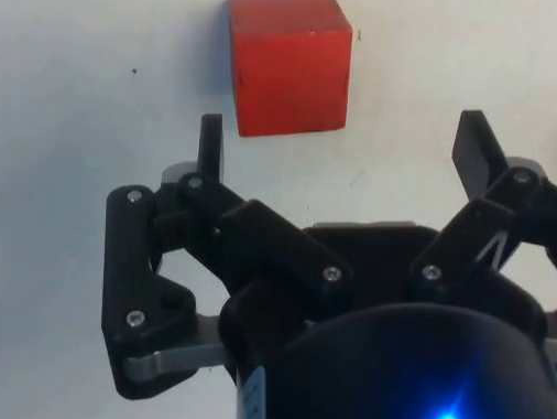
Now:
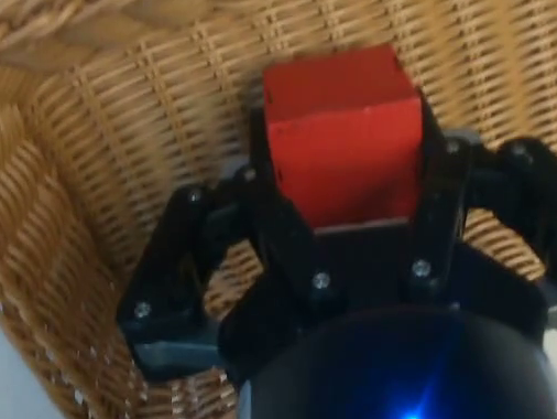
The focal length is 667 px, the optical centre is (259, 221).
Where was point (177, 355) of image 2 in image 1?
moved
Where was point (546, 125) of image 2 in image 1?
out of view
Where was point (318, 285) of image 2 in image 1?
moved
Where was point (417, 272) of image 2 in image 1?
moved
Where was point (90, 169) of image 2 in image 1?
out of view
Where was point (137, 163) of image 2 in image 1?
out of view
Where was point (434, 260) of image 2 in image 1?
moved
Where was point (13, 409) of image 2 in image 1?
out of view
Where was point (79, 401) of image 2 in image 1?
out of view
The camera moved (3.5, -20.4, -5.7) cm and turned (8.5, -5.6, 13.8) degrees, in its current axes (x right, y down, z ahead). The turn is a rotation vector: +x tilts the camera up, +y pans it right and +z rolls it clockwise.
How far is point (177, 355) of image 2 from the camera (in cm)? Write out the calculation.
Same point in image 1: it moved, so can't triangulate
Depth by eye ≈ 15.7 cm
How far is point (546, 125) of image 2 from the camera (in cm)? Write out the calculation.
Same point in image 1: out of view, so can't triangulate
Depth by eye ≈ 29.8 cm
